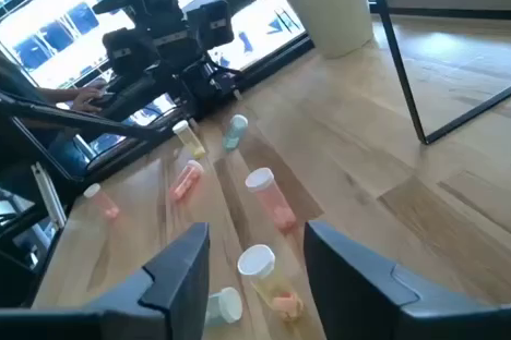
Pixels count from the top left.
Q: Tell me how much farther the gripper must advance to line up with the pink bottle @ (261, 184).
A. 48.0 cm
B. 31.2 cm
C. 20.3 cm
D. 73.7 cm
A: C.
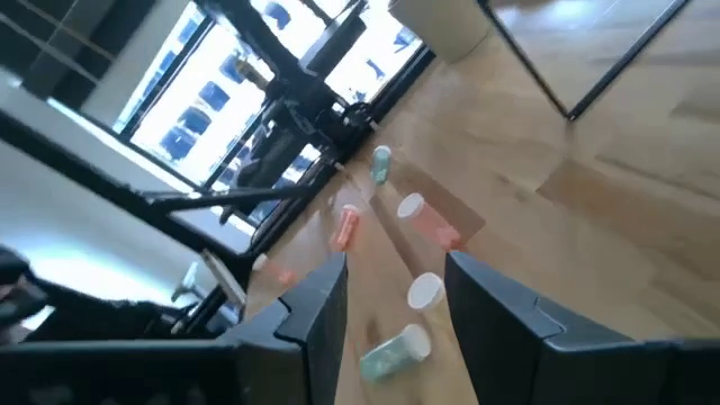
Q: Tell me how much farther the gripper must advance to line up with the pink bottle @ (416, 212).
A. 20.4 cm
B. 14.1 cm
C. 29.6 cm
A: A.
